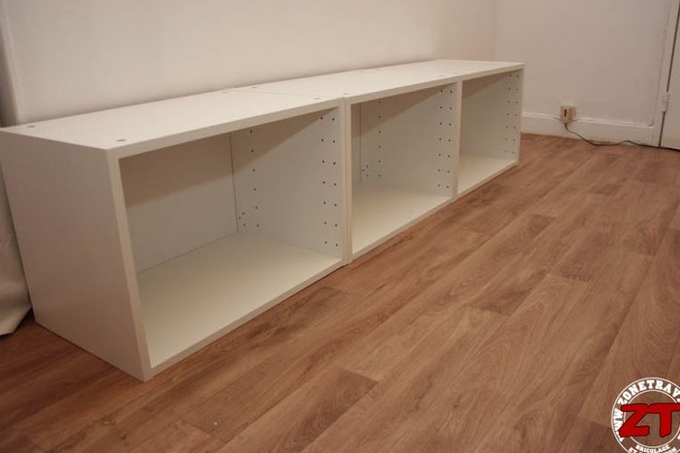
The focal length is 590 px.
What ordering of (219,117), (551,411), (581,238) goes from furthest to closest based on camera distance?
(581,238) > (219,117) > (551,411)

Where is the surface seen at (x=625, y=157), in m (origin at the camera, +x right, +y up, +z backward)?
(1.20, 0.29, -2.45)

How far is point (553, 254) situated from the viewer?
1492 millimetres

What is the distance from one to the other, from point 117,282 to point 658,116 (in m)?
2.46

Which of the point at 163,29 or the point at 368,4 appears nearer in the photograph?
the point at 163,29

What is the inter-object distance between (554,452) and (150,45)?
114 cm

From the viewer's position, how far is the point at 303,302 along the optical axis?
127 cm

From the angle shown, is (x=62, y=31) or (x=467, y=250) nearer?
(x=62, y=31)

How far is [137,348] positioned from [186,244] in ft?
1.73

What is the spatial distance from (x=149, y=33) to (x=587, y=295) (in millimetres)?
1127

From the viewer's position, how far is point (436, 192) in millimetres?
1919

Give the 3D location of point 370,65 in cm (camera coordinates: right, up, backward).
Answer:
(11, 57, -206)

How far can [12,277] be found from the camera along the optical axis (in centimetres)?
118

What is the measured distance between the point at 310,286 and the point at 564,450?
2.19 feet

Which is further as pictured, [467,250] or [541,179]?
[541,179]

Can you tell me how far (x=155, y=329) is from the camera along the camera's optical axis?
3.72 ft

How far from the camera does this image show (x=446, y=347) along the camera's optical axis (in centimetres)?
110

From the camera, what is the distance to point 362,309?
1240mm

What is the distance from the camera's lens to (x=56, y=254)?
108cm

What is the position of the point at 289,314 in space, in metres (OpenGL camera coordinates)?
(-0.11, -0.18, -1.23)

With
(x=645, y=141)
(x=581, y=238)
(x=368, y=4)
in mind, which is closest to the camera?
(x=581, y=238)

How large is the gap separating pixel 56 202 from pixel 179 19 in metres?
0.57

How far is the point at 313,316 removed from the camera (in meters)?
1.22
